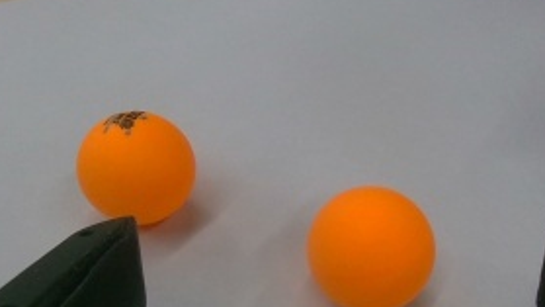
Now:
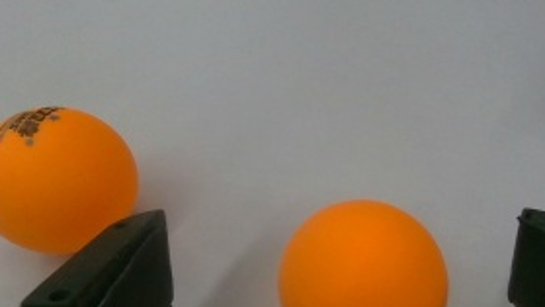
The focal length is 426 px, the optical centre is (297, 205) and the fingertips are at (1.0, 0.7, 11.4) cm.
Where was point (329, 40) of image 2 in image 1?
[350, 71]
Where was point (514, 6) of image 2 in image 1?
[503, 51]
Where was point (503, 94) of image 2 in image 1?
[491, 120]
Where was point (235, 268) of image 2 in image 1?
[269, 243]
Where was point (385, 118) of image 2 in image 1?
[394, 135]
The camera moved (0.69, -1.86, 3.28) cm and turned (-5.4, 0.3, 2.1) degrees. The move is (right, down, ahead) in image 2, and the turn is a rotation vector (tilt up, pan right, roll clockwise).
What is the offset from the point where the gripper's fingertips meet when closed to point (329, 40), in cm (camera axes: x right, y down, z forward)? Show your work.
In image 1: (350, 71)
Lens distortion: small, but the parallax is too slight for a reliable depth
Depth by eye ≈ 20.2 cm
Right of the camera = (x - centre x) * depth / focal length = (329 - 297) * 20.2 / 426 = 1.5 cm
Down from the camera = (y - centre y) * depth / focal length = (40 - 205) * 20.2 / 426 = -7.8 cm
From the fingertips = (right, down, depth) - fingertips = (1.5, -7.8, 20.2) - (1.0, 0.7, 11.4) = (0.5, -8.5, 8.8) cm
Between the fingers? no
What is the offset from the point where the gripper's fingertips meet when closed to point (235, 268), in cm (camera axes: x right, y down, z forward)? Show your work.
In image 1: (269, 243)
Lens distortion: small
Corrected for the turn = (269, 243) rotated by (5.4, -0.3, -2.1) degrees = (268, 204)
Disparity in y = 204 - 268 = -64 px
Pixels from centre = 204 - 205 = -1 px
Depth = (focal length * move down - pixels from centre * move ahead) / disparity = (426 * (-1.86) - (-1) * 3.28) / (-64) = (-792.36 - (-3.28)) / (-64) = -789.08 / (-64) = 12.3 cm
Right of the camera = (x - centre x) * depth / focal length = (235 - 297) * 12.3 / 426 = -1.8 cm
Down from the camera = (y - centre y) * depth / focal length = (268 - 205) * 12.3 / 426 = 1.8 cm
From the fingertips = (right, down, depth) - fingertips = (-1.8, 1.8, 12.3) - (1.0, 0.7, 11.4) = (-2.8, 1.1, 0.9) cm
Between the fingers? maybe
